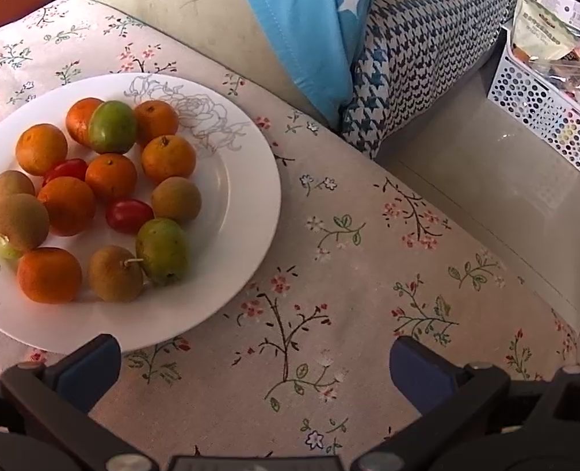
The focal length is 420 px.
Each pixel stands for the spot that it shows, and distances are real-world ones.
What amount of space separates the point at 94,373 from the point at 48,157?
6.66 inches

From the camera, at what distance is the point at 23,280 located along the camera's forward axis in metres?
0.17

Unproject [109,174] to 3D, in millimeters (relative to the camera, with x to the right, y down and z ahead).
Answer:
(-97, -33, 216)

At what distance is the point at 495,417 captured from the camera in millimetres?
79

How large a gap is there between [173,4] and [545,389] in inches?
13.76

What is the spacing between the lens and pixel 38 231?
180 millimetres

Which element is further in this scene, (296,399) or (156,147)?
(156,147)

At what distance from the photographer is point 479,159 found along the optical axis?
2.913 ft

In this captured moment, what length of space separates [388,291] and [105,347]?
0.17 meters

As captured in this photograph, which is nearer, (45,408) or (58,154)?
(45,408)

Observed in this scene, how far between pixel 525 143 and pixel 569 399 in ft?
3.56

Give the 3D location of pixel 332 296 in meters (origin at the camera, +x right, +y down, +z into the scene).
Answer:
(0.023, 0.033, 0.230)

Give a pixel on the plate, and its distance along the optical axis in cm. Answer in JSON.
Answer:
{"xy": [247, 220], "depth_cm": 23.4}

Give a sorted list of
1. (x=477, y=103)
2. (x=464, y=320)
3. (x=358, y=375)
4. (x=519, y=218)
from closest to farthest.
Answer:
(x=358, y=375)
(x=464, y=320)
(x=519, y=218)
(x=477, y=103)

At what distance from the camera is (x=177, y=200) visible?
214 millimetres

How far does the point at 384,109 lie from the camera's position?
1.242 ft

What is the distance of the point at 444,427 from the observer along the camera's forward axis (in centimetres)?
6.7

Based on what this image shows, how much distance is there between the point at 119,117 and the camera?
0.726 feet
